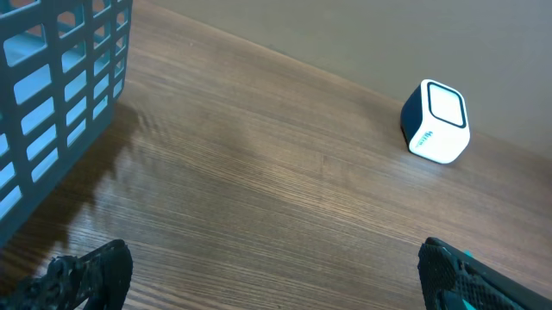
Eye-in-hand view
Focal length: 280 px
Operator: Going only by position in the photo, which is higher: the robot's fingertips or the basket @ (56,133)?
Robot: The basket @ (56,133) is higher in the photo.
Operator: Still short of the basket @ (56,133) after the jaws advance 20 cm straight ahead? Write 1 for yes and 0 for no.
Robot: 0
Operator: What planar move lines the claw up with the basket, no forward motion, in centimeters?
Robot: Shift 14.8 cm left and 0.3 cm up.
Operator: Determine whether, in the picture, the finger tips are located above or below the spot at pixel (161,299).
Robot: In the picture, the finger tips are above the spot at pixel (161,299).
